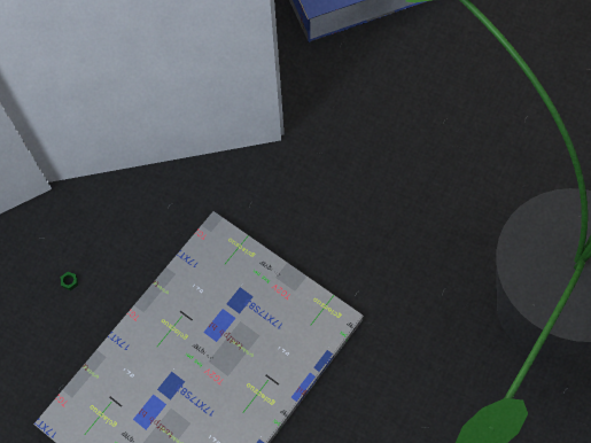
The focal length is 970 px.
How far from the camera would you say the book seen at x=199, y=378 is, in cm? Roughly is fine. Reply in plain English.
Depth: 75 cm.

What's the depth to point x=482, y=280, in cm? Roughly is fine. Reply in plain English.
It's roughly 79 cm from the lens.

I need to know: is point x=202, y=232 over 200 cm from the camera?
no

